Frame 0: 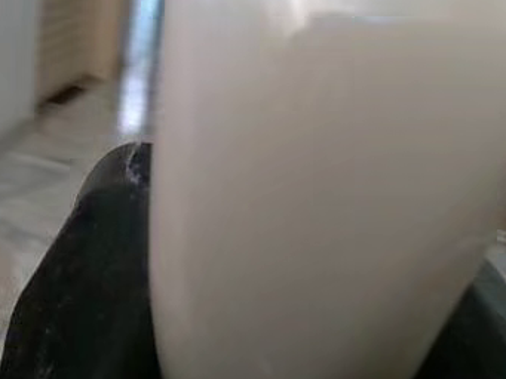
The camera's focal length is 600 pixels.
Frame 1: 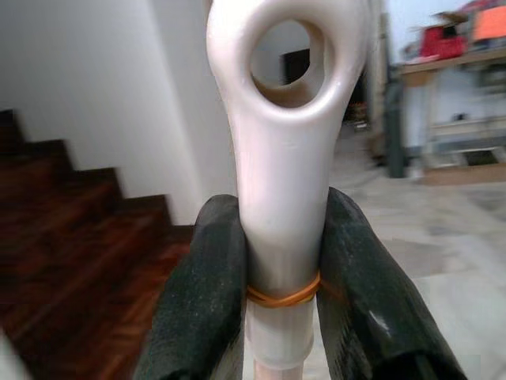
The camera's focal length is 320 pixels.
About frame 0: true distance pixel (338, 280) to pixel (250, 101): 0.022 m
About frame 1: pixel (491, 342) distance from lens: 0.860 m
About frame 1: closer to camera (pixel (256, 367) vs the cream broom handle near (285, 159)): the cream broom handle near (285, 159)
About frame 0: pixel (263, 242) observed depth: 0.067 m
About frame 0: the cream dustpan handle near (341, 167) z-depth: 0.062 m
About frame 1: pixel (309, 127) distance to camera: 0.061 m
